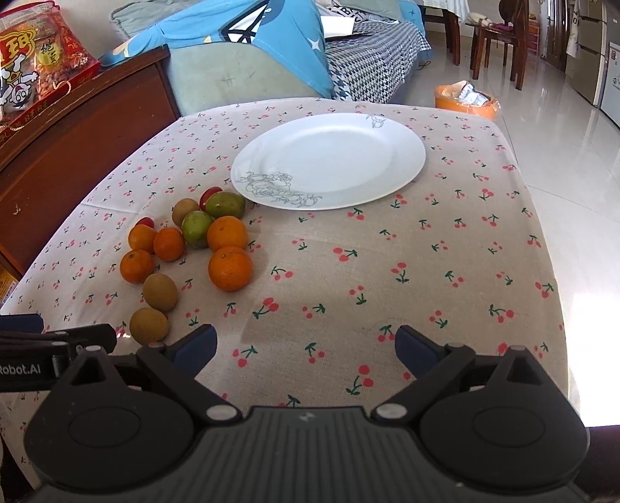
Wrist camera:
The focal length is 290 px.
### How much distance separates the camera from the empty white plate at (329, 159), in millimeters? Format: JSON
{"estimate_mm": 289}

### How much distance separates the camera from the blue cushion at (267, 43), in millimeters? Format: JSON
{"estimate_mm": 352}

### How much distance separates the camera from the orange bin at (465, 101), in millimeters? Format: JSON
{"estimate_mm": 584}

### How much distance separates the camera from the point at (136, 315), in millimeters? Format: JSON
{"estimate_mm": 175}

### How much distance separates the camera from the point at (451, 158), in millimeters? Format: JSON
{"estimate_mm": 268}

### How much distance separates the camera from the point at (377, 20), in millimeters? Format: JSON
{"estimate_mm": 1210}

